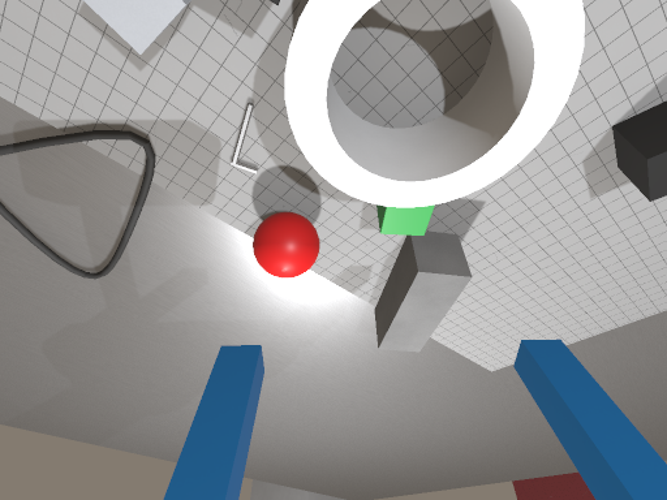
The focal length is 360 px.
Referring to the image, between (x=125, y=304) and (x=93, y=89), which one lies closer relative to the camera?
(x=93, y=89)

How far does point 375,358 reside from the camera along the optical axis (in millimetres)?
402

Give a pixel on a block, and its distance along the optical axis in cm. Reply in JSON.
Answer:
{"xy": [420, 291], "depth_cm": 24.2}

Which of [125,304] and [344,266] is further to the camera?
[125,304]

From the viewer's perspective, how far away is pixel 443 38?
165mm

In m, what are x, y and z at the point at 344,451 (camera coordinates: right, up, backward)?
(0.021, -0.379, -0.681)

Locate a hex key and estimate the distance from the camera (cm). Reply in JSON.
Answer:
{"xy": [241, 138], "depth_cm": 19.8}

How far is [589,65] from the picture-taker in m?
0.174

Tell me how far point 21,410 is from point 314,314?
0.497 m

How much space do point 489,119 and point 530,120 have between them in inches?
0.82

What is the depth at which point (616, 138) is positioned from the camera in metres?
0.199

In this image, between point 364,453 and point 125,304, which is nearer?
point 125,304

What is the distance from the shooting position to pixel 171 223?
251 millimetres

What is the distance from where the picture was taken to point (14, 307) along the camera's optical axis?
32.6 cm

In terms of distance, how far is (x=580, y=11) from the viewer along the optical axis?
0.116 m

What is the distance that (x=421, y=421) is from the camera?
0.557m

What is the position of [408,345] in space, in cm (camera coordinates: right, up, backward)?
(6.2, -7.9, -29.8)

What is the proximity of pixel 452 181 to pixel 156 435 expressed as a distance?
0.659 metres

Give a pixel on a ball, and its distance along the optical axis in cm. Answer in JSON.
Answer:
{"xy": [285, 245], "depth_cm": 21.3}

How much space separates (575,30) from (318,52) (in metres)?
0.086
